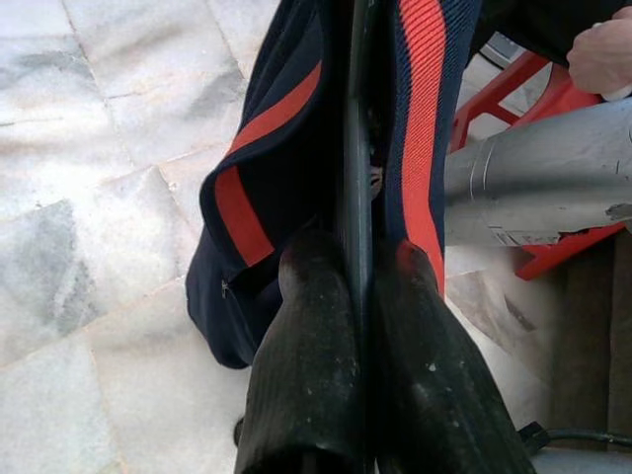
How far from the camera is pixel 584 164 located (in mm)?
275

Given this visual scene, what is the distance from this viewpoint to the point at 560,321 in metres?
0.954

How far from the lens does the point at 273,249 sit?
5.36 inches

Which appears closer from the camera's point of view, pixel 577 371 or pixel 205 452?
pixel 205 452

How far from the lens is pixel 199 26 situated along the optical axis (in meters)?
0.999

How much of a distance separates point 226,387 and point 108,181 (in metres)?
0.478

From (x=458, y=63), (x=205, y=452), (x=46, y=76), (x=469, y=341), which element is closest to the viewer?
(x=469, y=341)

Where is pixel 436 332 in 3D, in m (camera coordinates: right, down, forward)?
(0.018, 0.015, 0.061)

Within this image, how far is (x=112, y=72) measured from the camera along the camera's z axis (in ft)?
2.955

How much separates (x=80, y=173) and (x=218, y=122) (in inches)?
12.14

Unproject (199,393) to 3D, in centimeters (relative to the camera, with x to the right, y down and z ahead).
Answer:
(-21.4, 27.8, 70.7)

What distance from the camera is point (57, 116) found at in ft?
2.753

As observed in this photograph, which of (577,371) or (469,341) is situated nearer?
(469,341)

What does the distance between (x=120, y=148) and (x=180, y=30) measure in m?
0.360

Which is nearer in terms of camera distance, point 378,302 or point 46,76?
point 378,302

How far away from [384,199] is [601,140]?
0.837ft

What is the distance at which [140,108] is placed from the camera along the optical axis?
889 mm

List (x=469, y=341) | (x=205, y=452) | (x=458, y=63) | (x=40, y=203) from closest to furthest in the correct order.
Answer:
(x=469, y=341)
(x=458, y=63)
(x=205, y=452)
(x=40, y=203)

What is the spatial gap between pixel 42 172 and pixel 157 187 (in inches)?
8.58

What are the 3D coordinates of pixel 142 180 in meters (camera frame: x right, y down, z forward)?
(-0.372, -0.119, 0.832)

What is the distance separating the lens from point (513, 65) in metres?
0.890

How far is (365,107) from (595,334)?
0.985 metres

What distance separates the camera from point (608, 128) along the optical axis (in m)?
0.266
